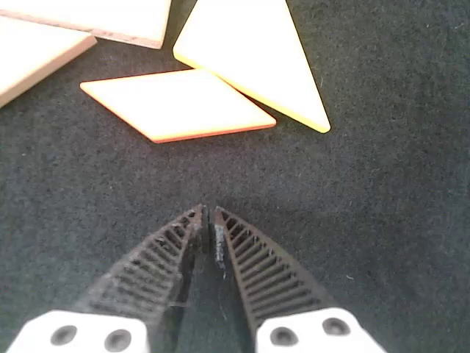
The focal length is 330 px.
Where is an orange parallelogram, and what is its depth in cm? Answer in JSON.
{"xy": [175, 103], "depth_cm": 12.5}
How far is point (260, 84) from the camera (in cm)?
13.0
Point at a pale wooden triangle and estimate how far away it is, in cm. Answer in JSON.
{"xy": [30, 51], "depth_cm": 12.3}
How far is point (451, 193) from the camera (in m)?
0.143
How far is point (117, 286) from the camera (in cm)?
8.5
